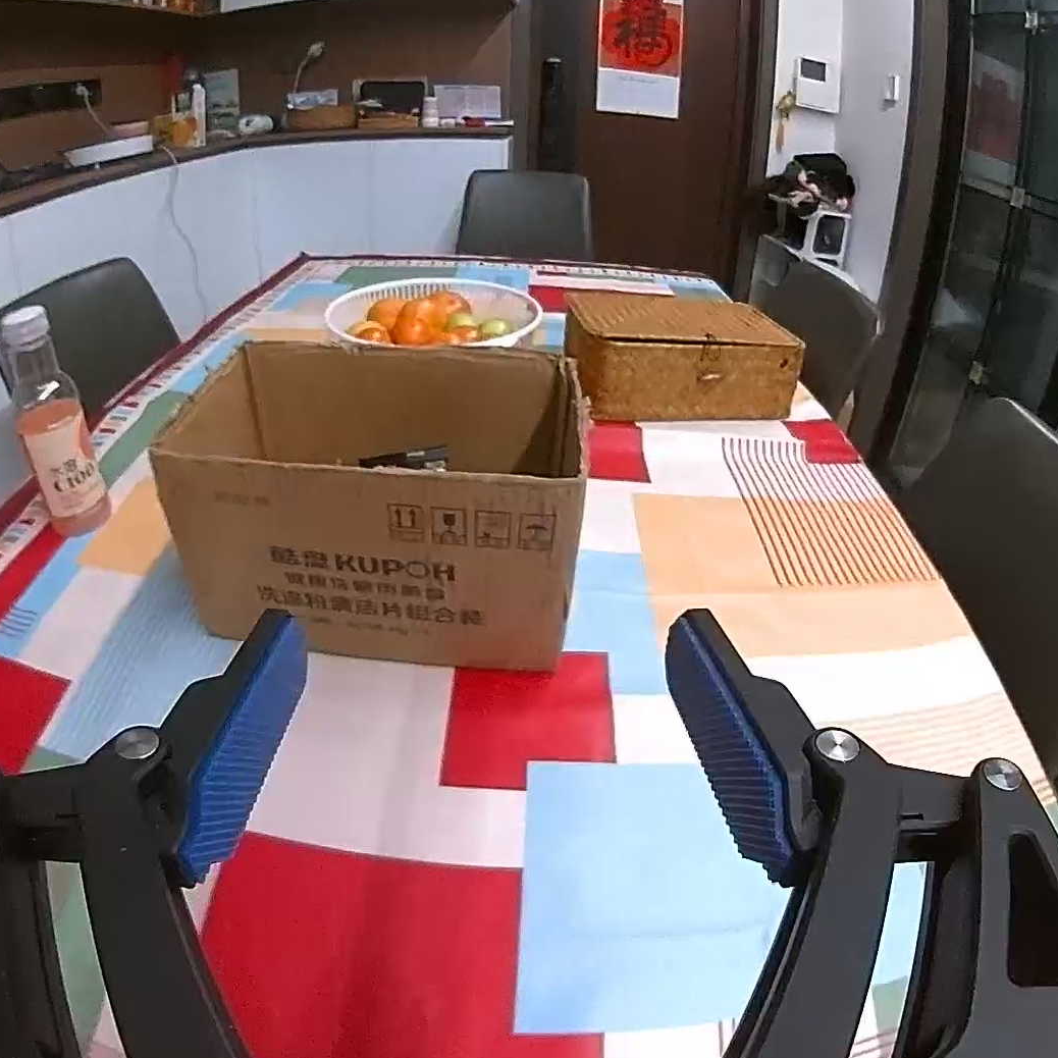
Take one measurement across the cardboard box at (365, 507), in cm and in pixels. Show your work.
Real span ≈ 20.1 cm
Opposite edges: (358, 655), (374, 347)
Span in the image = sqrt((374 - 358)^2 + (655 - 347)^2) = 308 px
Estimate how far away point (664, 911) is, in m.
0.232
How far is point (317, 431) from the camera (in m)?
0.450
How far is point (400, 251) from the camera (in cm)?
205.9
